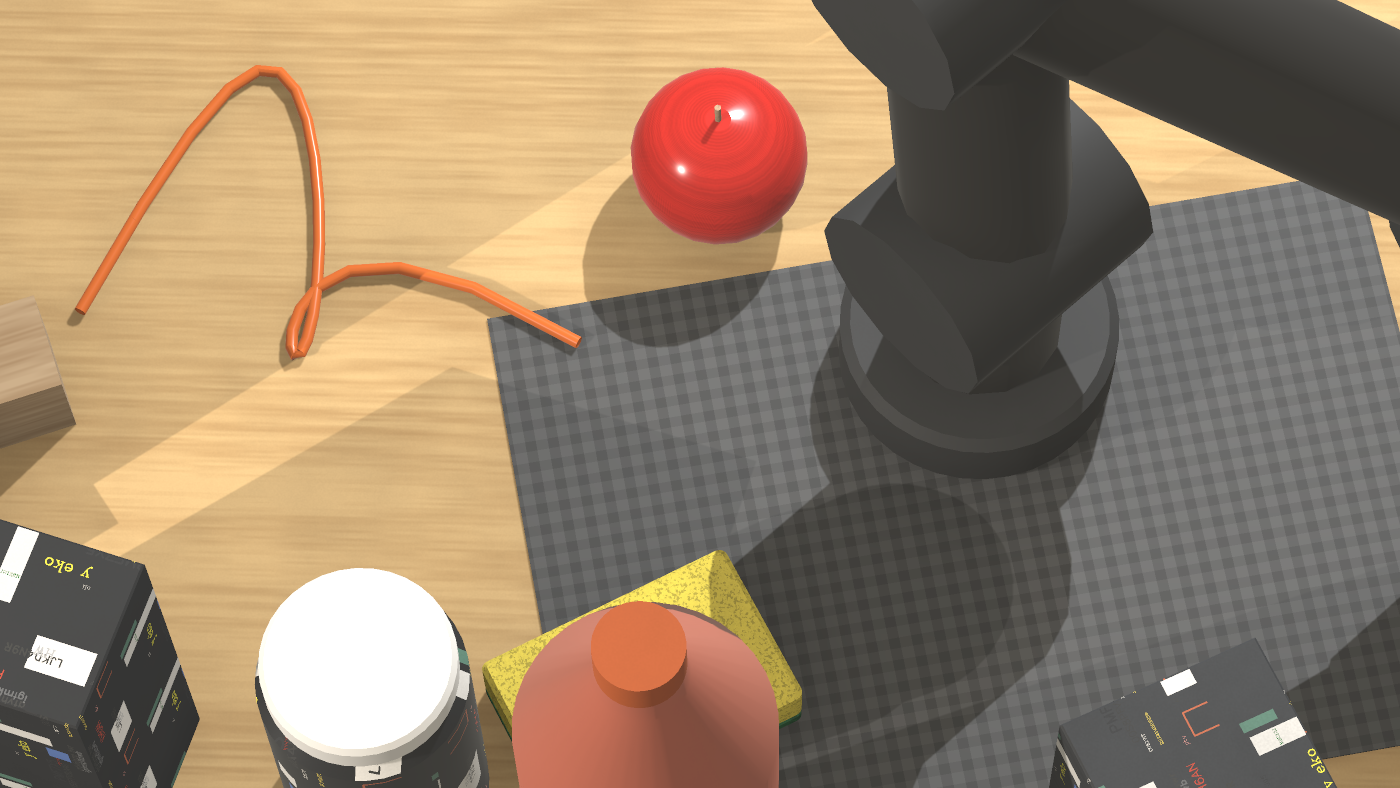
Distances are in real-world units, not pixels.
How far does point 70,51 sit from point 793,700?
0.413 m

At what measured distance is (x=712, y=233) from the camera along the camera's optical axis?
5.881 ft

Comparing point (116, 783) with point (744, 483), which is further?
point (744, 483)

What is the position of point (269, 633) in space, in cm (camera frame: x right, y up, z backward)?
(-15.2, -8.4, -161.2)

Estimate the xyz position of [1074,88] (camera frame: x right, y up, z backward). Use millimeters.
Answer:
(152, 124, -1853)

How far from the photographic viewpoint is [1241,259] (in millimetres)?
1821

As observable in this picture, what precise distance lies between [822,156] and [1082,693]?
0.817ft

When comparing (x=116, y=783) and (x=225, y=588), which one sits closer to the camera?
(x=116, y=783)

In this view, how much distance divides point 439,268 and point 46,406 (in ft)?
0.547

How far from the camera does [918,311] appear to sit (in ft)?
5.502

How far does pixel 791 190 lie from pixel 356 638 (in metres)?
0.292

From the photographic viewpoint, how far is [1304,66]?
1.563 meters

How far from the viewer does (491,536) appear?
178.1cm

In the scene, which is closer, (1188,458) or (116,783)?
(116,783)

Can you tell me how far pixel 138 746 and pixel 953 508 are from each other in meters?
0.334

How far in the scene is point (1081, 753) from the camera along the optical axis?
152.5 centimetres

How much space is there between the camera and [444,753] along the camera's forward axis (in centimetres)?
162.6

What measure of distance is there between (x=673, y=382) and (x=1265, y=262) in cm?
24.1

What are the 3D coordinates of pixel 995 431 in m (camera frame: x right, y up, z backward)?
(0.113, -0.014, -1.756)

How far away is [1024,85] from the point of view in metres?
1.559

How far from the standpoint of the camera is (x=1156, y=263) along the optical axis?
1821 mm
